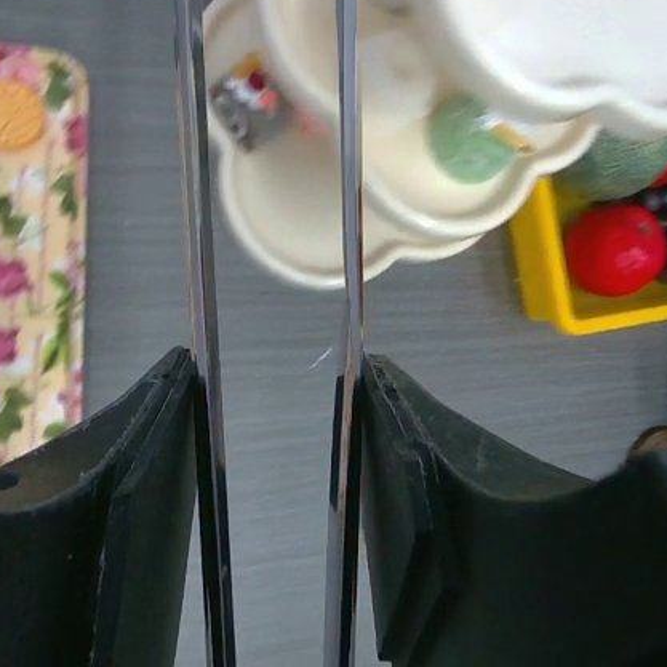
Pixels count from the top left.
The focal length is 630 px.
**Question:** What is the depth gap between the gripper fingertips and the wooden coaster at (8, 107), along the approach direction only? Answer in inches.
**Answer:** 11.2 inches in the pointing direction.

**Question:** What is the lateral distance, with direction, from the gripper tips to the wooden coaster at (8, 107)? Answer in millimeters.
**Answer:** Estimate: 190 millimeters left.

